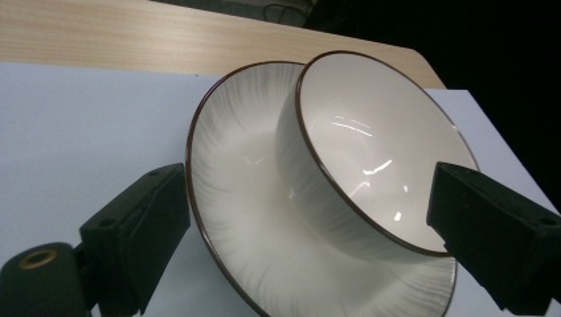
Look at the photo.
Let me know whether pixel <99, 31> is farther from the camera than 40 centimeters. no
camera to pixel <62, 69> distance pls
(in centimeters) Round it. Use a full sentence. Relative to the camera, pixel <62, 69> sits at a depth of 16 centimeters.
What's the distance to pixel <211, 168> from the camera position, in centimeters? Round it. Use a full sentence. In camera coordinates, pixel <211, 168> has a depth of 15 centimeters.
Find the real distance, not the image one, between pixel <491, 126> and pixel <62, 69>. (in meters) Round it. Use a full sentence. As the crow flies, pixel <491, 126> to pixel <62, 69> is 0.48 meters.
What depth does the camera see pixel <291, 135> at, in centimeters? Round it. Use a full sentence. The depth of pixel <291, 135> is 12 centimeters.
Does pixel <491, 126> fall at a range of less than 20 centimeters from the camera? no
